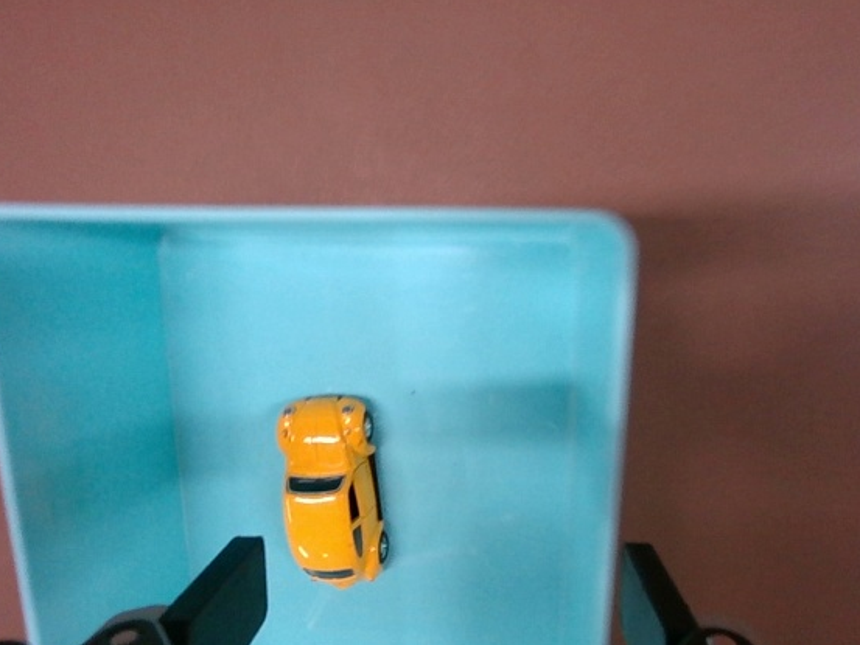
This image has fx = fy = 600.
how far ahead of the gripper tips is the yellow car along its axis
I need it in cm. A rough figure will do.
13 cm
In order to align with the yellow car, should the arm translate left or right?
left
